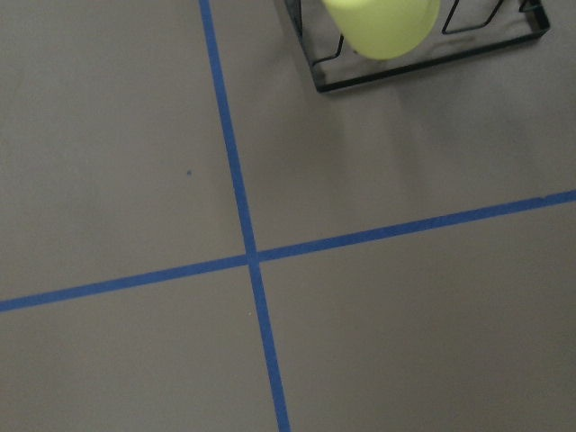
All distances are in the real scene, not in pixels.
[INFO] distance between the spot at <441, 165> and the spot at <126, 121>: 0.303 m
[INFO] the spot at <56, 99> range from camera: 0.411 m
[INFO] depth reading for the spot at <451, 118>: 0.393 m
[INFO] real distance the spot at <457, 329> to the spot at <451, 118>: 0.194 m
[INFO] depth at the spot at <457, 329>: 0.368 m
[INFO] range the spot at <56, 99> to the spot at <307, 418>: 0.383 m
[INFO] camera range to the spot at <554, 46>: 0.399 m
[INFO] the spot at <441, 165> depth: 0.387 m
